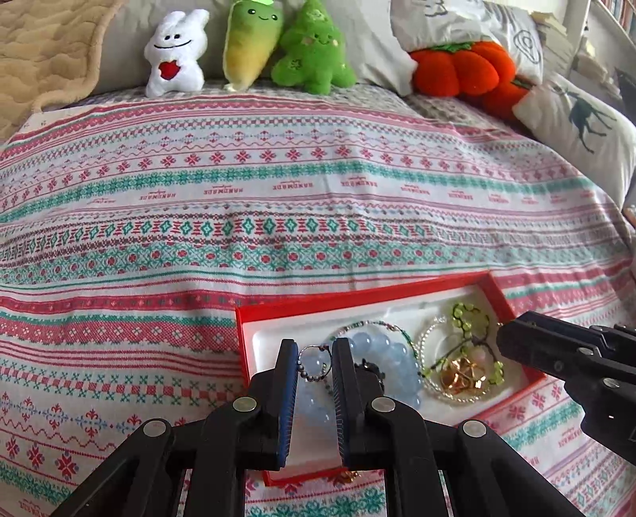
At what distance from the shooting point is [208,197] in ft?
0.888

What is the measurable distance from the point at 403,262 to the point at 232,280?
141 millimetres

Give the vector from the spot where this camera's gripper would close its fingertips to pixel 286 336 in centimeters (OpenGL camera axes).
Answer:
(-1.7, -0.4, -3.0)

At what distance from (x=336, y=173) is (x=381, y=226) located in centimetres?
8.6

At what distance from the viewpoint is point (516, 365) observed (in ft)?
0.517

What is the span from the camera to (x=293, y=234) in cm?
23.7

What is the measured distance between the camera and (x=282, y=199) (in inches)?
10.94

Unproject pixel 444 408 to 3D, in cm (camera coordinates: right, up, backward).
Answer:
(7.5, -8.3, -14.5)

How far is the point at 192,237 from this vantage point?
0.222 meters

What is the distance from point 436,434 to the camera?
0.223ft

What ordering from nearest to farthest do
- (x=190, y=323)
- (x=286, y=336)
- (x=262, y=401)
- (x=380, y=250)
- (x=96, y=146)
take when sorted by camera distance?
(x=262, y=401)
(x=286, y=336)
(x=190, y=323)
(x=380, y=250)
(x=96, y=146)

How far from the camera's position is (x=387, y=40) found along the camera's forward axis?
1.703 feet

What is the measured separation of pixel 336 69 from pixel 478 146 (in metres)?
0.299

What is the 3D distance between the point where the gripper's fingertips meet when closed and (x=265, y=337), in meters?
0.039

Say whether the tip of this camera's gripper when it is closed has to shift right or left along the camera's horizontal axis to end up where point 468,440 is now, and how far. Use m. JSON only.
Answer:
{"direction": "right", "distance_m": 0.040}

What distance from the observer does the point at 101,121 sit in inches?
11.09

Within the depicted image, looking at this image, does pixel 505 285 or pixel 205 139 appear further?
pixel 205 139

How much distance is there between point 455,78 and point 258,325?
75.2 cm

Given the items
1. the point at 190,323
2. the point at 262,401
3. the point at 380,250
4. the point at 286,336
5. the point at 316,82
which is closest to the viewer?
the point at 262,401

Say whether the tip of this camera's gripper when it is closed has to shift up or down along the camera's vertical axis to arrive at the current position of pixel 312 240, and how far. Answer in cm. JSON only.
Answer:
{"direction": "up", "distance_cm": 5.7}

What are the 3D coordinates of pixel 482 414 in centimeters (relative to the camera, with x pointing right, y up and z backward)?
(9.4, -8.4, -13.1)

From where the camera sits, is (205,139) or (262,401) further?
(205,139)

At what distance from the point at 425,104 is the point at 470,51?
0.767 ft

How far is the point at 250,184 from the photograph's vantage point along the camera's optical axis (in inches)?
11.38

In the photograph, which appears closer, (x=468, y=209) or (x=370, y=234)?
(x=370, y=234)

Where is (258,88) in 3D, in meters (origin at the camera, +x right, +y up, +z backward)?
(-0.114, 0.343, -0.471)

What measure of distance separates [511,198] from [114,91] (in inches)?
31.40
